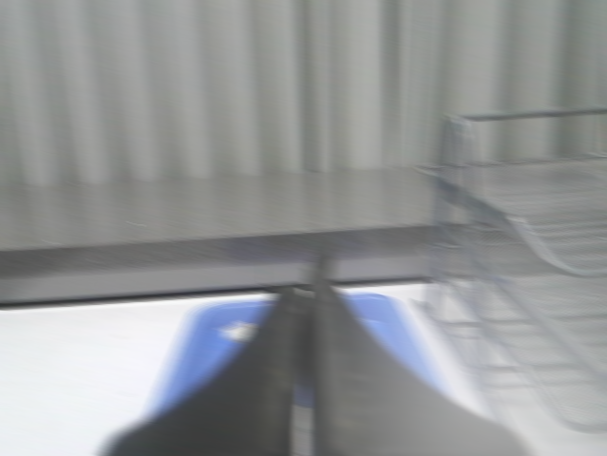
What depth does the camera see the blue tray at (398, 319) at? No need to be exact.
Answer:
roughly 56 cm
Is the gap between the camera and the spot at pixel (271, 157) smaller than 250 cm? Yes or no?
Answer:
yes
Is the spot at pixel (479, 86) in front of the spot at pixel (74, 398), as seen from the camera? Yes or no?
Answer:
no
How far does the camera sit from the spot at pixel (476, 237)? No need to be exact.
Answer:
roughly 44 cm
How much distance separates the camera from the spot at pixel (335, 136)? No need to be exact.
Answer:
roughly 129 cm
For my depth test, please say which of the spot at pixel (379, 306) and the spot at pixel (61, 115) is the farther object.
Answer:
the spot at pixel (61, 115)
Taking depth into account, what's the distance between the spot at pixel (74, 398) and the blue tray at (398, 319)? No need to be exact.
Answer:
roughly 37 cm
